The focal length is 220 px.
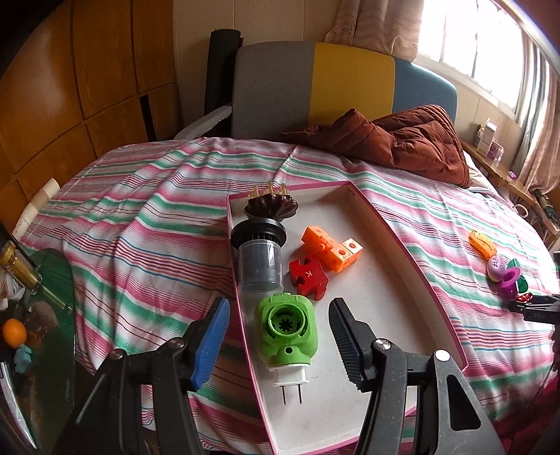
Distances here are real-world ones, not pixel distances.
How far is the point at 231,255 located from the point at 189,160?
32.1 centimetres

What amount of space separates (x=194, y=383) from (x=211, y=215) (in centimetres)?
26.7

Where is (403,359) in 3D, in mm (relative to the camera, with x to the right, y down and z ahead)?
(47, 43, 62)

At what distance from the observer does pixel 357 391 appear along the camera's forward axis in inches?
5.71

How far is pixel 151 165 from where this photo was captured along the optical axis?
0.403m

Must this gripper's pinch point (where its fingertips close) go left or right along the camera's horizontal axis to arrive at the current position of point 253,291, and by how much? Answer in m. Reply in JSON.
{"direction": "left", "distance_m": 0.021}

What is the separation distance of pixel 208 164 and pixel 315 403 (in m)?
0.434

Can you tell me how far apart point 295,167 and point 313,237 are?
0.678 ft

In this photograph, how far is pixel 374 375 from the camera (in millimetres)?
62

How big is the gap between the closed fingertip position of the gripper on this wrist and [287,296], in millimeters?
44

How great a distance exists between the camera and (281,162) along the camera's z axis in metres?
0.403

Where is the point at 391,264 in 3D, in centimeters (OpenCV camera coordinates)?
(13.9, 2.5, 23.7)

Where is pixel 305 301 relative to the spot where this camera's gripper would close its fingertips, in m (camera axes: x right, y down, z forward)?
(0.023, 0.012, 0.041)

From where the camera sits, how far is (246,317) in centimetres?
17.5

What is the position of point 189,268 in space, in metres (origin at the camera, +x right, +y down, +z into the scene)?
(-0.104, 0.029, 0.238)

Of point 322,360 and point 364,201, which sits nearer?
point 322,360

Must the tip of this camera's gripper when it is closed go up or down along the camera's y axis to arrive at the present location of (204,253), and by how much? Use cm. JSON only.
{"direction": "up", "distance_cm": 2.4}

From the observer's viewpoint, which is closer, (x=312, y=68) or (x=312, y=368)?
(x=312, y=368)

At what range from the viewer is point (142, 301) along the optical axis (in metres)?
0.204

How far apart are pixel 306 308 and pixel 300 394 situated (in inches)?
2.95

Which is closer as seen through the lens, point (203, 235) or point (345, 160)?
point (203, 235)

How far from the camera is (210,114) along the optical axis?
2.574 ft

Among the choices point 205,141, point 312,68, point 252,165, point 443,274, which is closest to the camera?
point 443,274

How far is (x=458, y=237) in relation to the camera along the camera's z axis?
28.3 centimetres

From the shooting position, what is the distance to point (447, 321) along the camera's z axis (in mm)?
154

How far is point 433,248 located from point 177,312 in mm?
353

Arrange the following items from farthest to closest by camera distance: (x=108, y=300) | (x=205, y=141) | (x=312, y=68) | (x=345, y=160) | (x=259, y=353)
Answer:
1. (x=312, y=68)
2. (x=205, y=141)
3. (x=345, y=160)
4. (x=108, y=300)
5. (x=259, y=353)
